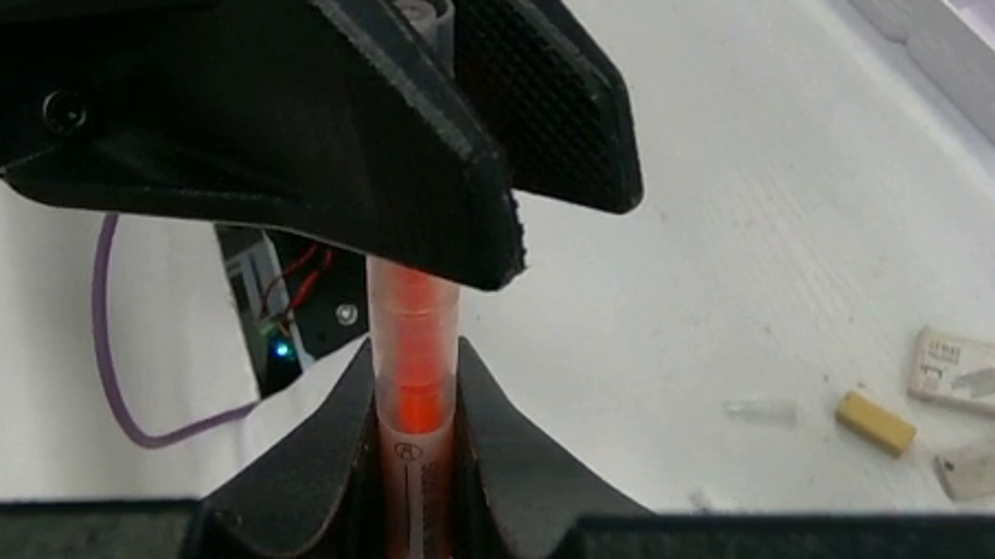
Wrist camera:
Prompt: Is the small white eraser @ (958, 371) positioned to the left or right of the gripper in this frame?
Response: The answer is right.

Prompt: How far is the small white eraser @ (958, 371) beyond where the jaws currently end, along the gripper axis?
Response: Approx. 11.8 centimetres.

